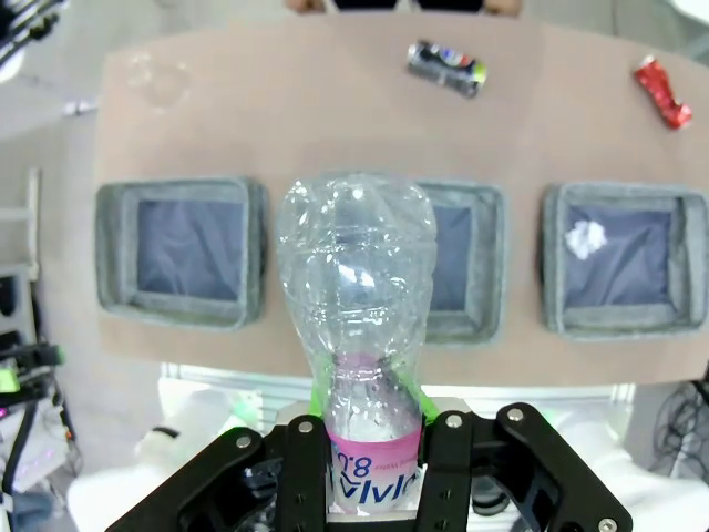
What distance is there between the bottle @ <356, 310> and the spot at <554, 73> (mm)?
619 mm
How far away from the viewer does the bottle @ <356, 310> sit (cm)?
12 cm
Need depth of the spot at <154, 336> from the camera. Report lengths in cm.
68 cm
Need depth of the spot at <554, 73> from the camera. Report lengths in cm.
53 cm
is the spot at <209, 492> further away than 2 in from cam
Yes
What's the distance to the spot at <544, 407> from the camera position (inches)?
29 in
